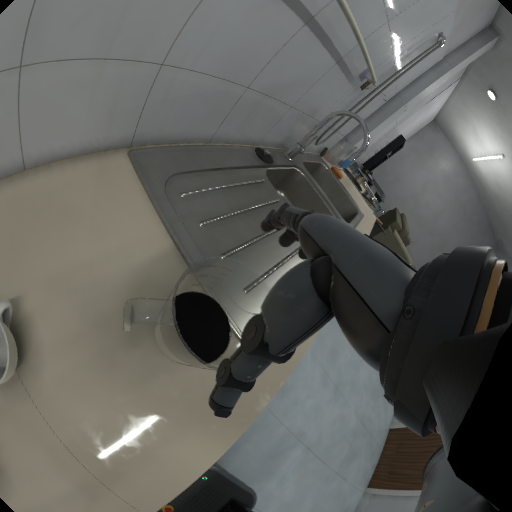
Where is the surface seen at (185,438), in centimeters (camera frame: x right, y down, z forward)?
(-10.1, 26.2, 21.3)

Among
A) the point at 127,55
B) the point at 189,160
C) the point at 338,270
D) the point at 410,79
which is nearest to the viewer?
the point at 338,270

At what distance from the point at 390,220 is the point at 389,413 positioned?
2904 millimetres

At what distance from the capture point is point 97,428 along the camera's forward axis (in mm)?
152

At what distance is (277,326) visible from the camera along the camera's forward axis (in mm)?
91

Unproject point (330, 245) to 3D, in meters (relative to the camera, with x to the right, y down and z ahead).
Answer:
(0.033, -0.005, 0.089)

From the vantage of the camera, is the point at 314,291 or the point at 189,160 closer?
the point at 314,291

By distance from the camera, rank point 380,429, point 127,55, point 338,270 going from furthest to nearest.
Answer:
point 380,429 → point 127,55 → point 338,270

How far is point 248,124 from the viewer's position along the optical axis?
586 millimetres

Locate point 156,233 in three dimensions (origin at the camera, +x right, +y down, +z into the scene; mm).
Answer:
(-175, -40, 344)

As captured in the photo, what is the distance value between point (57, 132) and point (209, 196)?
0.364 m

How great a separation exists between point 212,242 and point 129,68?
37.3 centimetres

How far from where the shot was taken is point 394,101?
885 mm

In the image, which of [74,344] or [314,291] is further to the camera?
[74,344]

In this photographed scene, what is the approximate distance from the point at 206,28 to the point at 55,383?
1.929 ft

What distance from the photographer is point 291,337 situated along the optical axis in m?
0.090

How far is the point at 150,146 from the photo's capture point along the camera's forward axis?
421 millimetres

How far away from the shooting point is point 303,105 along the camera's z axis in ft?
2.062

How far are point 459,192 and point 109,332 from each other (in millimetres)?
5379

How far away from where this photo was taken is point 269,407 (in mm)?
1110

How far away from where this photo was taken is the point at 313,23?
267 millimetres

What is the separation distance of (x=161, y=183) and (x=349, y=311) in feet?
1.421

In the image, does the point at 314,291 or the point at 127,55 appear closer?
the point at 314,291
